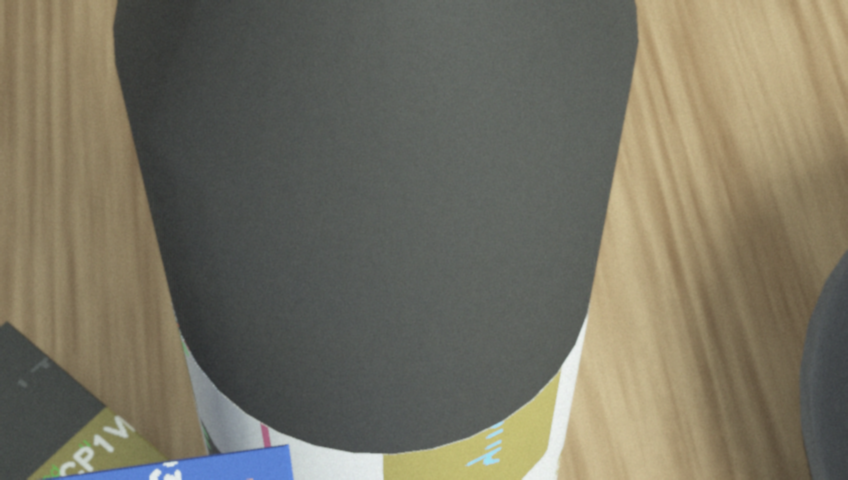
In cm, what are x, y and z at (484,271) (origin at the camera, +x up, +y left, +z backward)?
(-0.5, -1.0, -26.2)

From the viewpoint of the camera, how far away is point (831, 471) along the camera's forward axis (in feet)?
1.472

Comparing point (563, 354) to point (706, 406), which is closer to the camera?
point (563, 354)

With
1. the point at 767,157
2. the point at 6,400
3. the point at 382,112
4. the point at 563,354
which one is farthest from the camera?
the point at 767,157

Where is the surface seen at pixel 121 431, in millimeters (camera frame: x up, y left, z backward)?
(-54, 85, -452)

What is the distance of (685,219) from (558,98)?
0.288 m

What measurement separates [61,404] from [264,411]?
16.5 centimetres

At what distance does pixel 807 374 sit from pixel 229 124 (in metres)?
0.242

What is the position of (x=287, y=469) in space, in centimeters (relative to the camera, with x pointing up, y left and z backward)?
(-3.8, 2.3, -26.6)

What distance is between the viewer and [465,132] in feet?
0.790

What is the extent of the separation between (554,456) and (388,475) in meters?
0.061

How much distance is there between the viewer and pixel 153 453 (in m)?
0.449

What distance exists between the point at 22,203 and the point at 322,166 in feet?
1.018

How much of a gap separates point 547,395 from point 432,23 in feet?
0.379

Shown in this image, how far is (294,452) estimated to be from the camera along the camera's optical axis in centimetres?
31.9

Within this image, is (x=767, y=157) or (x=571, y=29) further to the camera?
(x=767, y=157)

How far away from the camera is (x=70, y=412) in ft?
1.494

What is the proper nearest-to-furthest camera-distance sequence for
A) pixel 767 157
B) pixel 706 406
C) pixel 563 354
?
1. pixel 563 354
2. pixel 706 406
3. pixel 767 157

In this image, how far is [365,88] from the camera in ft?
0.769

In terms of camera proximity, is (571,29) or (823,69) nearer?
(571,29)

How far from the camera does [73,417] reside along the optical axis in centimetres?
45.5

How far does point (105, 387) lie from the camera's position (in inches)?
19.39

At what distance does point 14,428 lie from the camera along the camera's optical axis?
0.452 m
